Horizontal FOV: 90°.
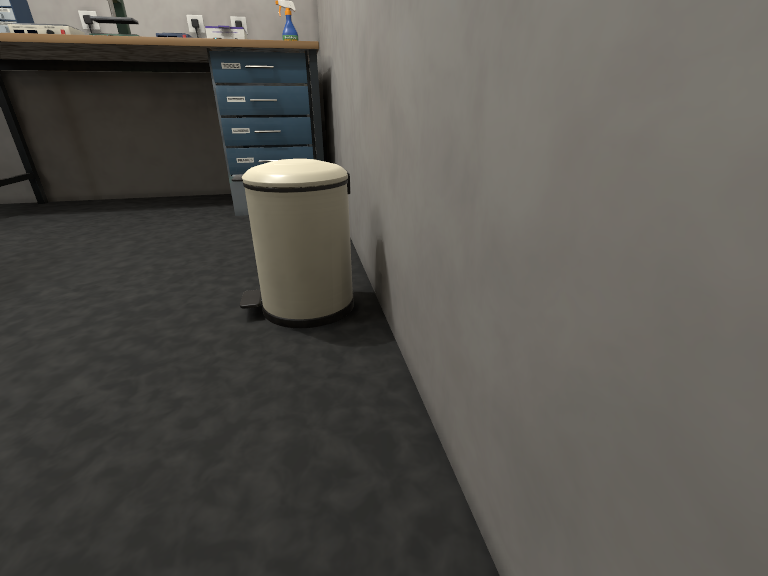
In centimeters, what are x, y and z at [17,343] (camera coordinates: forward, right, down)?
(90.3, -86.7, 13.1)

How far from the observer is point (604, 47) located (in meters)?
0.228

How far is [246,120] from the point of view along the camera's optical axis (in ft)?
5.962

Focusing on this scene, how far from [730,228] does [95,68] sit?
2.830 meters

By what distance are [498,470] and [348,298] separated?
653mm

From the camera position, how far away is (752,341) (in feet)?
0.542

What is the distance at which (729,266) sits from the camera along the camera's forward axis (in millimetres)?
172

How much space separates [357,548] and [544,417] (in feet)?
1.022

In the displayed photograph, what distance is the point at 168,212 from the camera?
2075 mm

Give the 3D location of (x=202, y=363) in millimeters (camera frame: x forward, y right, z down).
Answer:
(827, -393, 164)

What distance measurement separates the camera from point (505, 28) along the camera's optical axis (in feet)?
1.082

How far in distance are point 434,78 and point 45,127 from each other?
269.6 cm

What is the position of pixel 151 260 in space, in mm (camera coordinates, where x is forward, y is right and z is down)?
(1404, -855, -101)

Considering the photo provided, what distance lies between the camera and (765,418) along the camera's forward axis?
0.163m

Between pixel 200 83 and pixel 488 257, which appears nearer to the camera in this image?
pixel 488 257

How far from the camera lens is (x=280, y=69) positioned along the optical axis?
1.761 meters

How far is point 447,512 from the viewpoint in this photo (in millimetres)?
518

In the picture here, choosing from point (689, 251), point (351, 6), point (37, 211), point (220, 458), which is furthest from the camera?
point (37, 211)

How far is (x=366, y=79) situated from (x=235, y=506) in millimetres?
952

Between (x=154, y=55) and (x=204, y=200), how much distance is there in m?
0.767

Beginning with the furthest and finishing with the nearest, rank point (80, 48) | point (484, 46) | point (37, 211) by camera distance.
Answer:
point (37, 211)
point (80, 48)
point (484, 46)

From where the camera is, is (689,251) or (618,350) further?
(618,350)

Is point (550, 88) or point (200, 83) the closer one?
point (550, 88)
